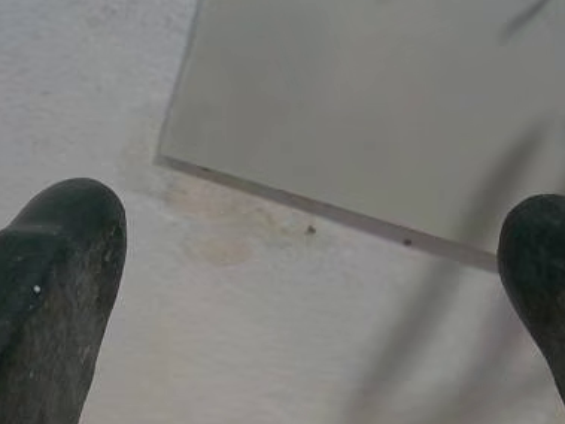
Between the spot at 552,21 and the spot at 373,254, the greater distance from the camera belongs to the spot at 373,254.
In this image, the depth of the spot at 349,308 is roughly thirty-five centimetres.
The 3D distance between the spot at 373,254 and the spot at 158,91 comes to fourteen centimetres.
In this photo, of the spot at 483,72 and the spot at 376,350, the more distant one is the spot at 376,350.
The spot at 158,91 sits thirty-one centimetres from the camera.
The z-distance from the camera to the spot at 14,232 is eight centimetres.
